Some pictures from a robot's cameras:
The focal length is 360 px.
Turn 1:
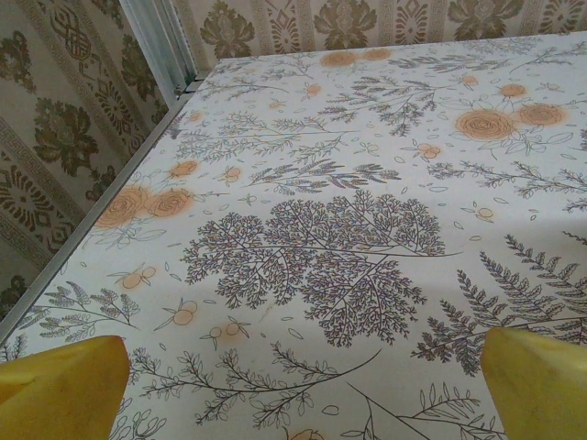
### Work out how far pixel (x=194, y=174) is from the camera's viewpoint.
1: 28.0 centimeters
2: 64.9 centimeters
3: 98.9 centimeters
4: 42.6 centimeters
1: 28.0 centimeters

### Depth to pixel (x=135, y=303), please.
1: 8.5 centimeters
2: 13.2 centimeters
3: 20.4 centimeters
3: 20.4 centimeters

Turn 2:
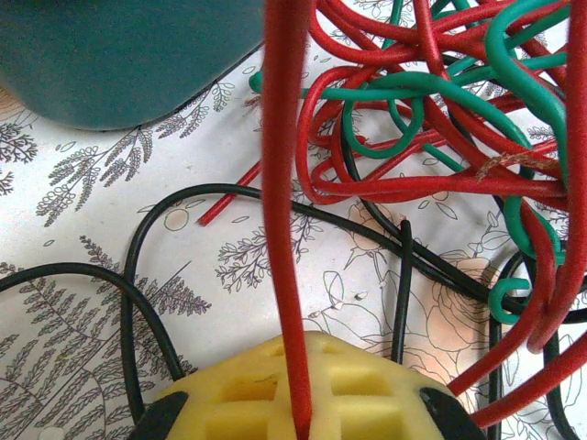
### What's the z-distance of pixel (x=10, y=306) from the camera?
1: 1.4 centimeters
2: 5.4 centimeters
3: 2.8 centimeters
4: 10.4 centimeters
4: 10.4 centimeters

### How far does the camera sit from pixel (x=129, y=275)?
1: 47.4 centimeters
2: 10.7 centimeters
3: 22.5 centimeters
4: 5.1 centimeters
2: 10.7 centimeters

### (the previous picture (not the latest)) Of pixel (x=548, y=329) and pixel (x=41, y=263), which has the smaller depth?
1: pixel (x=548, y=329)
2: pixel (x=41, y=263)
1: pixel (x=548, y=329)

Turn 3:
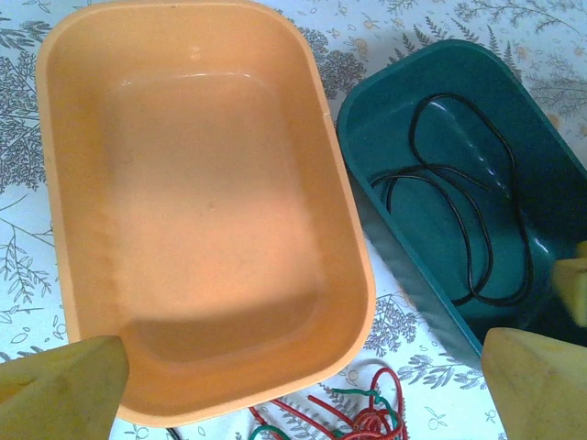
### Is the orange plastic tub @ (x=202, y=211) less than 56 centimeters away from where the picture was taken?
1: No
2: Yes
2: Yes

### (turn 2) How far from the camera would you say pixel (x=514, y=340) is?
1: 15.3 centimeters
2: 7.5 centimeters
2: 7.5 centimeters

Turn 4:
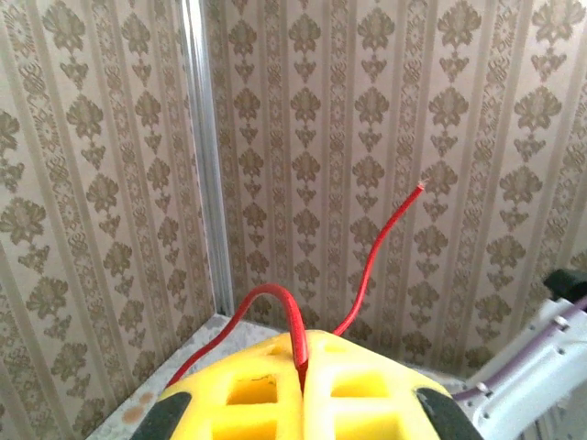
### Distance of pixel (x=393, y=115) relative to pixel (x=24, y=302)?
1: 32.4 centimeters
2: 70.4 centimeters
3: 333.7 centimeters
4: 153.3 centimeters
2: 70.4 centimeters

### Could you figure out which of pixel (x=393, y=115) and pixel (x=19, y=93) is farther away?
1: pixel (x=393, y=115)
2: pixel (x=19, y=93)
1: pixel (x=393, y=115)

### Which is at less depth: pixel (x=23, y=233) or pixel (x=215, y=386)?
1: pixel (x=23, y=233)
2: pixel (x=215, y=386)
2: pixel (x=215, y=386)

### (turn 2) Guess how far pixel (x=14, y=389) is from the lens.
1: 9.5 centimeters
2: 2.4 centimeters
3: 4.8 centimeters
1: 9.5 centimeters

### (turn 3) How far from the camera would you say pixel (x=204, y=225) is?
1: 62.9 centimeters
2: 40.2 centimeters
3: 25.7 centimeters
3: 25.7 centimeters

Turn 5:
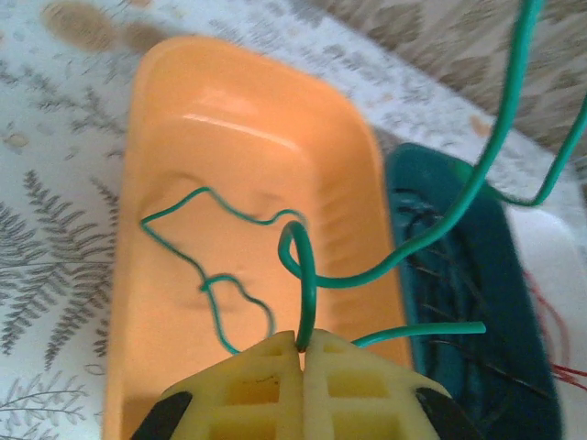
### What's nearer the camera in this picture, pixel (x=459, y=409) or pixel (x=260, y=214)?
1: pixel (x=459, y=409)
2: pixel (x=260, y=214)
1: pixel (x=459, y=409)

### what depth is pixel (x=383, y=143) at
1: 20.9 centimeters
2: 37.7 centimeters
2: 37.7 centimeters

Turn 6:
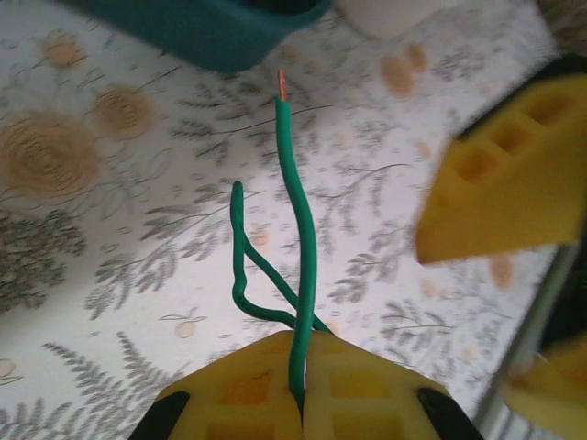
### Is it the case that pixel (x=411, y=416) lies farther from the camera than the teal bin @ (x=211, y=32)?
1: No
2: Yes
1: No

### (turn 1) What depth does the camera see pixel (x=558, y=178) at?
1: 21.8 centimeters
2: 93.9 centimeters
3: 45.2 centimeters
1: 21.8 centimeters

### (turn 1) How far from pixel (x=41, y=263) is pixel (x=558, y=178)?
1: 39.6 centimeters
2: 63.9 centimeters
1: 39.6 centimeters

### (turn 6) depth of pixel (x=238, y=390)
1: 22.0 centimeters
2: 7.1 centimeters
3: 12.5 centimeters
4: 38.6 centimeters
2: 7.1 centimeters

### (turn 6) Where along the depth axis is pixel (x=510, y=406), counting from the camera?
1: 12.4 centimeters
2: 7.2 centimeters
2: 7.2 centimeters

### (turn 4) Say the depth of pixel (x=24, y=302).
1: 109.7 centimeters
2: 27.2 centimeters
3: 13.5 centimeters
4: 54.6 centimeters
4: 54.6 centimeters

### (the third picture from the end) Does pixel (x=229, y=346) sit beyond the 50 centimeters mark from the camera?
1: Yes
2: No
1: Yes

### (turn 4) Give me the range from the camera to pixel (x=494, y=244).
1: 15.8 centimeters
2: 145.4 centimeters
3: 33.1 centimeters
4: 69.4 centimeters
4: 69.4 centimeters

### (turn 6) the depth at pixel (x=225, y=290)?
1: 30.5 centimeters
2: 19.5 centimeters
2: 19.5 centimeters

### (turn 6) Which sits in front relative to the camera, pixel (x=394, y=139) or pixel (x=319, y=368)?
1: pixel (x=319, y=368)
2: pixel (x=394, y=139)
1: pixel (x=319, y=368)

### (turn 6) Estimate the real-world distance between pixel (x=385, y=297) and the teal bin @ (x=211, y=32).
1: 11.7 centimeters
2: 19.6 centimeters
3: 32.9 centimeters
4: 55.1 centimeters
2: 19.6 centimeters

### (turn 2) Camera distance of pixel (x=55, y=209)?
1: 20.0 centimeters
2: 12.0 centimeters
2: 12.0 centimeters

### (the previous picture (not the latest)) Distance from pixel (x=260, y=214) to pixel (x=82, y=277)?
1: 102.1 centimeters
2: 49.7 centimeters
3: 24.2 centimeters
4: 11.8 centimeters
4: 11.8 centimeters

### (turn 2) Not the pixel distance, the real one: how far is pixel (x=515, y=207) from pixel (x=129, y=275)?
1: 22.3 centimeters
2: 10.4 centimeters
2: 10.4 centimeters

